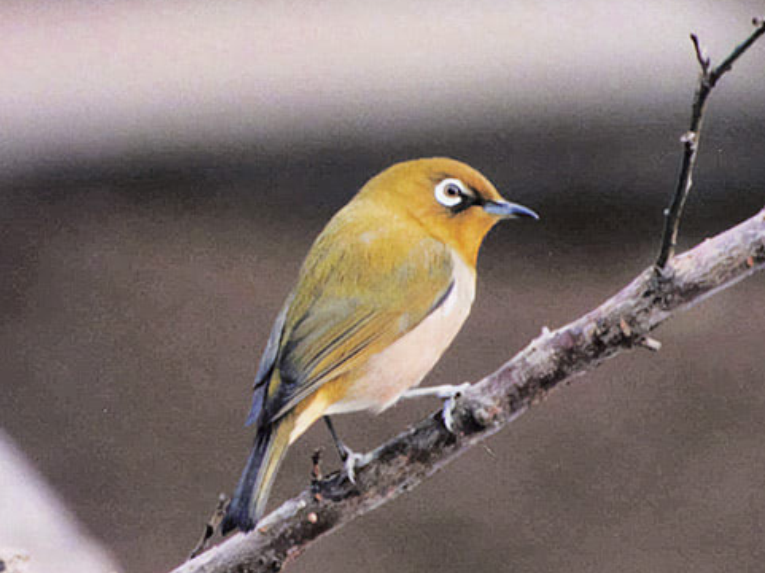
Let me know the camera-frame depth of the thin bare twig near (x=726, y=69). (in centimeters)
68.0 centimeters
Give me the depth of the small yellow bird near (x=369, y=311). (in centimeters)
76.1 centimeters
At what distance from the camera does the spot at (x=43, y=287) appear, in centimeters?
98.0 centimeters
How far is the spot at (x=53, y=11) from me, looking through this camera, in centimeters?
95.8 centimeters
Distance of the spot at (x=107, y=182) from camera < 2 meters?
yes
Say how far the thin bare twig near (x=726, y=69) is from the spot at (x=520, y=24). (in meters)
0.293 meters
